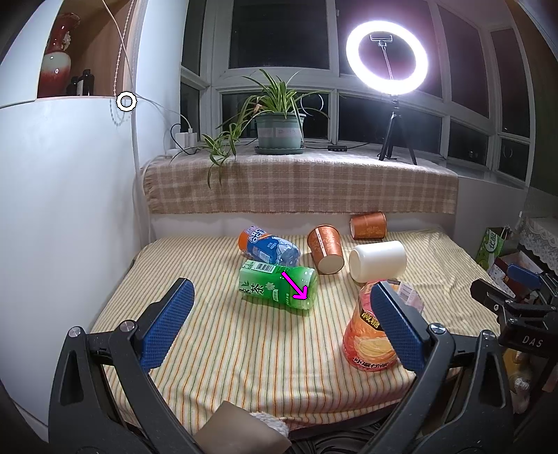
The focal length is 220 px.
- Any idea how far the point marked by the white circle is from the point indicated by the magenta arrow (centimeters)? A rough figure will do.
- 60 centimetres
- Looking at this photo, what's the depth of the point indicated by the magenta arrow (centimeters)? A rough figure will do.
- 29 centimetres
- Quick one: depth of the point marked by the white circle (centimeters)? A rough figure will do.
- 38 centimetres
